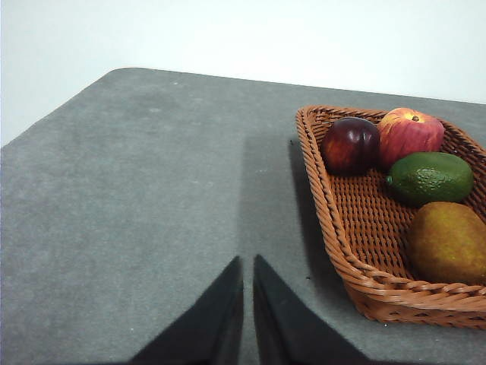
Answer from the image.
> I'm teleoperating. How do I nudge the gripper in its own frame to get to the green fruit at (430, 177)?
Go 16.9cm to the right, 3.7cm down and 20.0cm forward.
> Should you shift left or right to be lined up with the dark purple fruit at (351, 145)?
That's right.
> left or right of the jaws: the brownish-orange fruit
Right, no doubt.
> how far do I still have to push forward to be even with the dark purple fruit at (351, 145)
24.8cm in the pointing direction.
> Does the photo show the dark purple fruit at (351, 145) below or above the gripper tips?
The dark purple fruit at (351, 145) appears above the gripper tips in the photo.
